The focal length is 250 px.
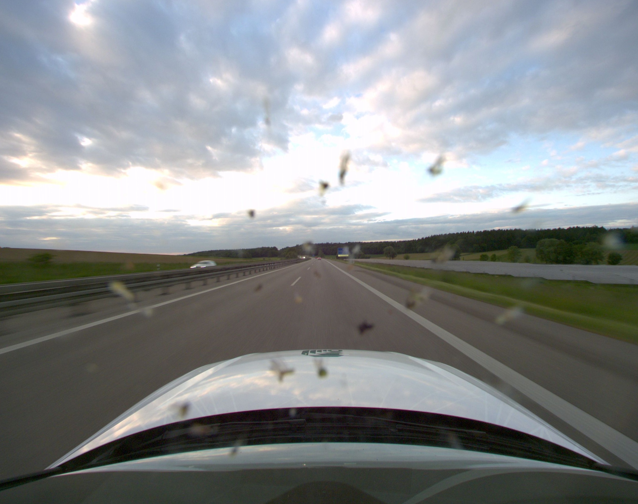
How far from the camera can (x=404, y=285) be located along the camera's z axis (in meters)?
12.6

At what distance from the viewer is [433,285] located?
38.5ft

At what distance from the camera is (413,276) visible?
16717mm

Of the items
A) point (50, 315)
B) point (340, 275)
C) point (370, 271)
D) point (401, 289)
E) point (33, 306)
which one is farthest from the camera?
point (370, 271)

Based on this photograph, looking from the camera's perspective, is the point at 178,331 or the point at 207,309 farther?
the point at 207,309

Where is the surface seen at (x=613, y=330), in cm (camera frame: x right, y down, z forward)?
(549, 145, 466)

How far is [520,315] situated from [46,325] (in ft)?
38.3

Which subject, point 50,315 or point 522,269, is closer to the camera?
point 50,315

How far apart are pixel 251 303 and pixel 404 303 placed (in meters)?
5.01

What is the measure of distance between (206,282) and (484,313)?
47.1ft

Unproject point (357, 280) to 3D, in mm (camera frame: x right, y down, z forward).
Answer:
(2423, 1765, 15787)

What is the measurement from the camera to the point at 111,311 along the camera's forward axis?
7.66m

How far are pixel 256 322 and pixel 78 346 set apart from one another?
3.11m

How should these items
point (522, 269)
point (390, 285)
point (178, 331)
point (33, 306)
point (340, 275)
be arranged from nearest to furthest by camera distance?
point (178, 331) → point (33, 306) → point (390, 285) → point (340, 275) → point (522, 269)

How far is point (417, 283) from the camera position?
13030mm

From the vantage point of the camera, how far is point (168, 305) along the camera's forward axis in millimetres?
8164

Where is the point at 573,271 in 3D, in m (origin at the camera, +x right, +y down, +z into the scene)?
(51.17, 3.91, 50.46)

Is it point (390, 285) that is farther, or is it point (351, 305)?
point (390, 285)

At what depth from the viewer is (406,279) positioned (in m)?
15.2

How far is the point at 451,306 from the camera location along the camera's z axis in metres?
7.24

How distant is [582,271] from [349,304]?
67.7 m

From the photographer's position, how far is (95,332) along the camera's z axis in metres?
5.23

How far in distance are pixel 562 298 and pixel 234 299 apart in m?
10.8
